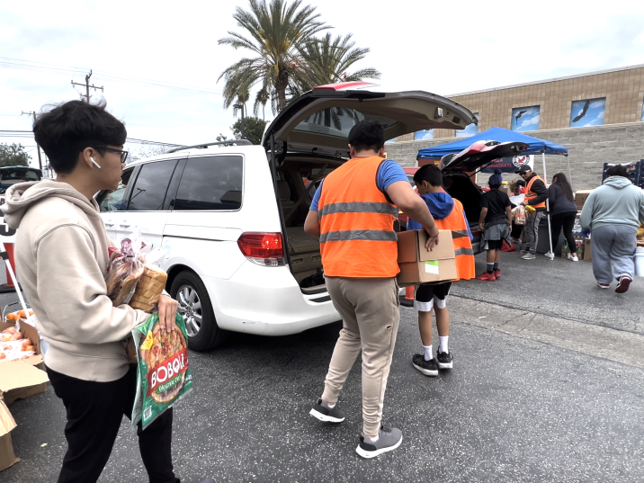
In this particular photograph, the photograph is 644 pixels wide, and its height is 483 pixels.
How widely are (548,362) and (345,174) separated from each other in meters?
2.64

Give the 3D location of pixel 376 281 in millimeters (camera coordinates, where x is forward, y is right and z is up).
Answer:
(2262, 303, -227)

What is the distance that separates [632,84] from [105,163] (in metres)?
23.3

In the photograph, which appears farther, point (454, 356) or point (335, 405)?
point (454, 356)

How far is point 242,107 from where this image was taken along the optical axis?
18567mm

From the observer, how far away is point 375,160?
228 centimetres

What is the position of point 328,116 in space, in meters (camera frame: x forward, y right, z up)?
(3.53, 0.05, 1.10)

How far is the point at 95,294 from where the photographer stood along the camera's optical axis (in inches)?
49.8

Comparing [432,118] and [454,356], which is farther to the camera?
[454,356]

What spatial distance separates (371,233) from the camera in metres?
2.27

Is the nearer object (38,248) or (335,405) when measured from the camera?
(38,248)

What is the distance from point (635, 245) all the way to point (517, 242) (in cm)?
460

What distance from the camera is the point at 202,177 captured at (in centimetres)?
356

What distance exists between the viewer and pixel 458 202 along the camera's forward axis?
336 centimetres

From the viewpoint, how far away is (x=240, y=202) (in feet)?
10.3

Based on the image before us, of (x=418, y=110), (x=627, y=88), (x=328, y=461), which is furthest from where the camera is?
(x=627, y=88)

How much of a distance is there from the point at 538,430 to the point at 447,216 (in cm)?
157

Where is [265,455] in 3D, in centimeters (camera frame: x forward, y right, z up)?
(234, -33, -126)

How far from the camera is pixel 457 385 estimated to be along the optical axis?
3.16 m

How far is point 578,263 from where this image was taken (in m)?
7.91

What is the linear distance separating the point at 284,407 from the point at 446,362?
140 cm

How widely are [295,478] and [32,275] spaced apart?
66.1 inches

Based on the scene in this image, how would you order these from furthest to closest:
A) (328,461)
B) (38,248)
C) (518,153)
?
(518,153) → (328,461) → (38,248)
